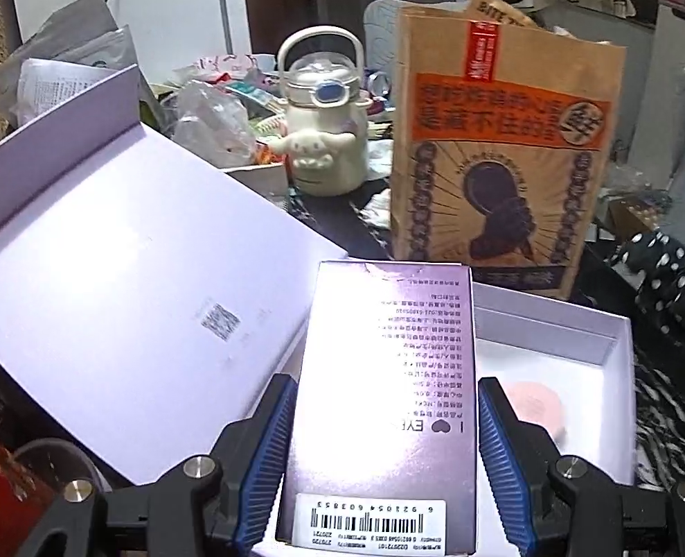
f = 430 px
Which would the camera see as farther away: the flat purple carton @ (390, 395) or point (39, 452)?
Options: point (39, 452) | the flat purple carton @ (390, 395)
point (39, 452)

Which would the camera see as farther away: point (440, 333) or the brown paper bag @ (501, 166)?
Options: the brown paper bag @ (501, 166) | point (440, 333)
the brown paper bag @ (501, 166)

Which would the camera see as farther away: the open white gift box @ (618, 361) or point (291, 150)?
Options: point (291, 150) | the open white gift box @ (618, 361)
point (291, 150)

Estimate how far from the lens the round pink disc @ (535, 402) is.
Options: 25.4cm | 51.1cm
25.4cm

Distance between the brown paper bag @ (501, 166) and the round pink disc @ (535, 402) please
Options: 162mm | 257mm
162mm

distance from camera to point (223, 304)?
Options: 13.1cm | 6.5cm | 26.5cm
26.5cm

